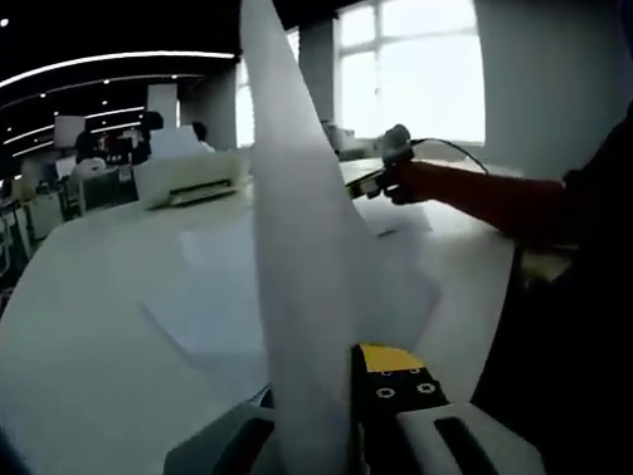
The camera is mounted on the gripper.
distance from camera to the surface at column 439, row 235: 1.3 ft.
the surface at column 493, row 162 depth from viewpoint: 6.0 ft.
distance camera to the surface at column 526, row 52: 4.1 ft.
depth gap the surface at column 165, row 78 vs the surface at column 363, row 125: 4.9 ft.
